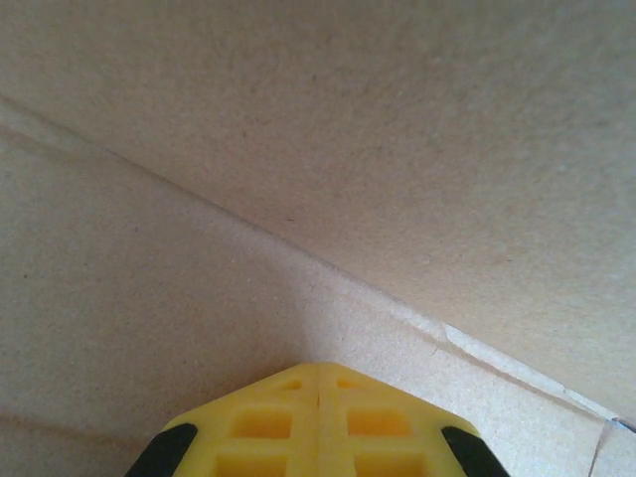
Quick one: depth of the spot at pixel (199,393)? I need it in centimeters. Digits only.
8.4
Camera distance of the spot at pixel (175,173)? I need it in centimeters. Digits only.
8.3
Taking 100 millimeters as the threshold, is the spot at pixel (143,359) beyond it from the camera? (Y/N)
N
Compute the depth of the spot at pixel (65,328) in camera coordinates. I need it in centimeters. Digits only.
7.4
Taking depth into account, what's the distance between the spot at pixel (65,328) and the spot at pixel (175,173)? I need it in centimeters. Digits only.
3.7
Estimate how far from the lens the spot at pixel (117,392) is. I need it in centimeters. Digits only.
7.7
